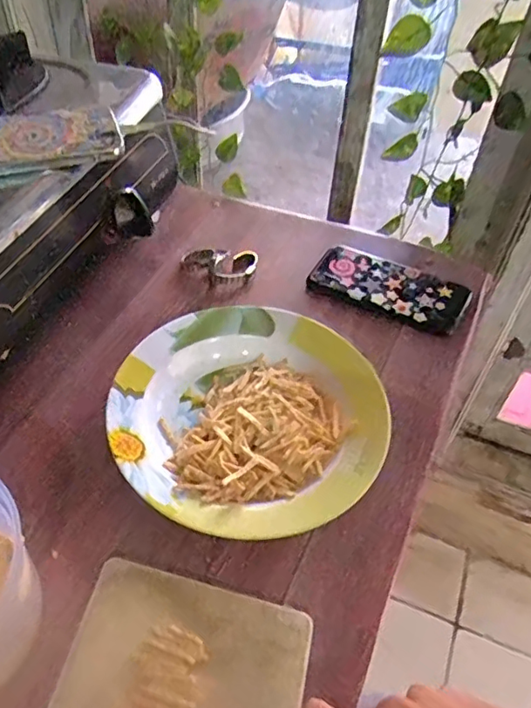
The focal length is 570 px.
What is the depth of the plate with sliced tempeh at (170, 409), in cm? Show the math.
Endpoints: (105, 423), (391, 423)
Real size ≈ 23.7 cm
Size in pixels = 391 − 105 = 286 px
Depth = focal length × real size ÷ size in pixels = 570 × 23.7 ÷ 286 = 47.2 cm
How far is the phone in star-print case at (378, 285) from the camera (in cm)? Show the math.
Endpoints: (315, 264), (462, 314)
Real size ≈ 15.6 cm
Size in pixels = √((462 − 315)² + (314 − 264)²) = 155 px
Depth = focal length × real size ÷ size in pixels = 570 × 15.6 ÷ 155 = 57.4 cm
